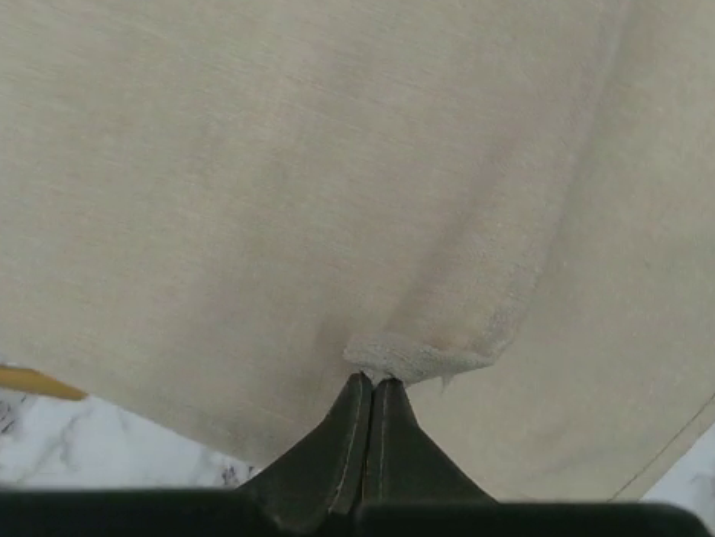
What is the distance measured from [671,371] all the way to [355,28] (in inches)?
6.68

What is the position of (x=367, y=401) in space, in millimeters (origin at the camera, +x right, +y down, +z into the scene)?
(2, 28, 122)

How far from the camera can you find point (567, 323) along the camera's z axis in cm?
21.9

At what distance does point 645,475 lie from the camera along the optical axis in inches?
9.29

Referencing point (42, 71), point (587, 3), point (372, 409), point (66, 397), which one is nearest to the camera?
point (372, 409)

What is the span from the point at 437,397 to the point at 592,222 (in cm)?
8.8

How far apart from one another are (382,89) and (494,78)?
0.036 metres

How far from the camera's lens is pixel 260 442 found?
0.773ft

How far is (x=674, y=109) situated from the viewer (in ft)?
0.635

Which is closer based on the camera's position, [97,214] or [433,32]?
[433,32]

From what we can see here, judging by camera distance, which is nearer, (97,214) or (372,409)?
(372,409)

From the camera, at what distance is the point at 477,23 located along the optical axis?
189 mm

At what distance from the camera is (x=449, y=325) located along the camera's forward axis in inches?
8.29

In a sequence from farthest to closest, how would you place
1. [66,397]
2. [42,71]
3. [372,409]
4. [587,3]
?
[66,397] → [42,71] → [587,3] → [372,409]

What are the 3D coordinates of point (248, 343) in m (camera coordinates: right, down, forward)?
(-0.040, 0.028, 0.225)

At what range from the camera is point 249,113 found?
20.3 cm

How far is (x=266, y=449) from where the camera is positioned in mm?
236

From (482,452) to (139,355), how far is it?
0.140 metres

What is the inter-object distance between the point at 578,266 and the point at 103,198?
0.170 metres

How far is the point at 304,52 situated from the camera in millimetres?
197

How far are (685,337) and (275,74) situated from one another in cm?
17.5

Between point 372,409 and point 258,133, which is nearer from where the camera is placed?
point 372,409

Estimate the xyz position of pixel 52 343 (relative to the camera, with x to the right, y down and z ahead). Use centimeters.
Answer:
(-11.6, 2.9, 23.4)
